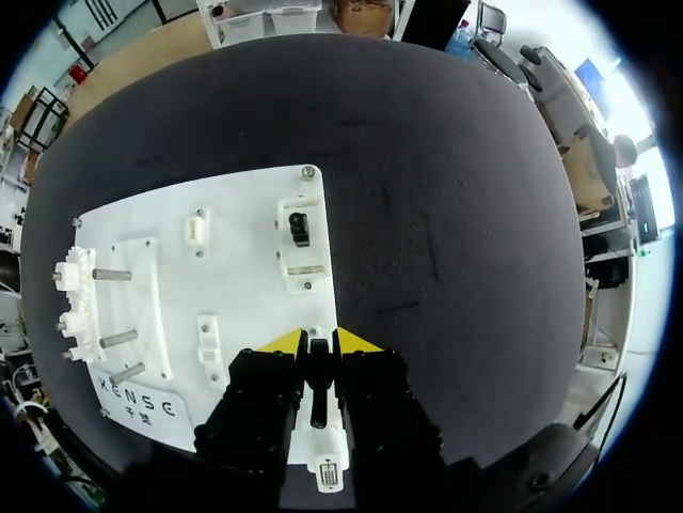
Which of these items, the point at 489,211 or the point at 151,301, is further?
the point at 489,211

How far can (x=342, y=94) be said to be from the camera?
184 mm

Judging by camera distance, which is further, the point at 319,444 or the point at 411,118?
the point at 411,118

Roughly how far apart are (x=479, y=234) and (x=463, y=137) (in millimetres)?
108

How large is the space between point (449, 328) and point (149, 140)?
34.7cm

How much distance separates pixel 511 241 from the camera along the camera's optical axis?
180 millimetres

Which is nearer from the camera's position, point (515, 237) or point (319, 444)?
point (319, 444)

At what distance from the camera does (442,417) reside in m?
0.153

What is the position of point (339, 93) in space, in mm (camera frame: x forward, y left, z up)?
(184, -11, 153)

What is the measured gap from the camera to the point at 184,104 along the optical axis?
0.561 ft

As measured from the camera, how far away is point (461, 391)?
6.20 inches

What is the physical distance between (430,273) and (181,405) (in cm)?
24.1

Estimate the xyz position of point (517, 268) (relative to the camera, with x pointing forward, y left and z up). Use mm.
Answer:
(177, -198, -20)

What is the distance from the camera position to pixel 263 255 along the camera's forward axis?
5.94 inches

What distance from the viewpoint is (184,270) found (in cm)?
14.5

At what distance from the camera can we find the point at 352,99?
7.22 inches

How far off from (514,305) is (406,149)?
0.638 feet
